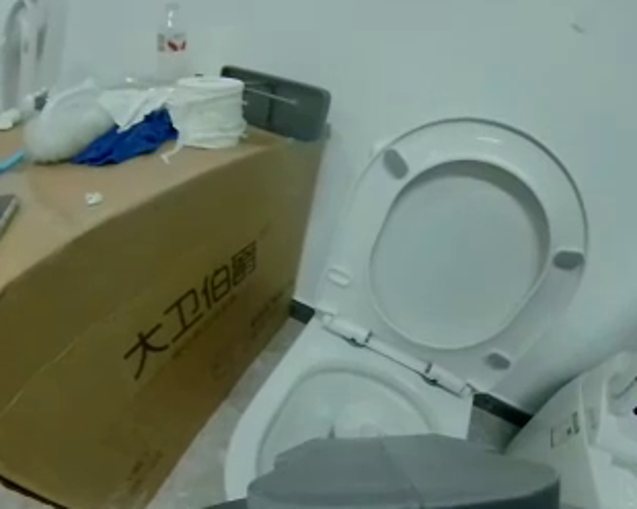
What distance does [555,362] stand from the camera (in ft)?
2.264

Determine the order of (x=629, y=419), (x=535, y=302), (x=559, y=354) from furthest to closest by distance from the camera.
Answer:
(x=559, y=354) > (x=629, y=419) > (x=535, y=302)

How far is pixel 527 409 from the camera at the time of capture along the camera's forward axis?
2.618ft

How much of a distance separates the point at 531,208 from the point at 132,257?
50.6cm

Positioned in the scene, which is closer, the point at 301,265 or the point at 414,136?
the point at 414,136

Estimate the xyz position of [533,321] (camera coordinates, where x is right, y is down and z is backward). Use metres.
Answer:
(0.314, 0.088, -0.381)

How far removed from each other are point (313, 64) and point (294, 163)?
239 millimetres

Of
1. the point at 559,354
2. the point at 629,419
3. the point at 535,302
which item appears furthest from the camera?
the point at 559,354

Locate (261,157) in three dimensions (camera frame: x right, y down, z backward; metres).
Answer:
(-0.098, -0.168, -0.552)

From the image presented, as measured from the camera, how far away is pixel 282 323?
103.4 cm

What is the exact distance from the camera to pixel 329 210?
32.73 inches

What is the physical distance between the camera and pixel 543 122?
1.703ft

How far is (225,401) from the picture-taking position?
80.2cm

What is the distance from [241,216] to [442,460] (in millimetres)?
544

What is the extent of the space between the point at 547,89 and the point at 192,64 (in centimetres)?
82.3

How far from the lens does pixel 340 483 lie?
0.060m

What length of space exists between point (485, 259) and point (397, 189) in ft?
0.525

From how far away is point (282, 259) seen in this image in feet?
2.686

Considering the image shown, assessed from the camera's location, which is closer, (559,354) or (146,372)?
(146,372)

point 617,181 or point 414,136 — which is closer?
point 414,136

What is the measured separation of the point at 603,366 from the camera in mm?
544

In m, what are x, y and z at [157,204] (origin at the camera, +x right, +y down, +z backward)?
(-0.199, -0.067, -0.386)

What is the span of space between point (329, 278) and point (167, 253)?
245 millimetres
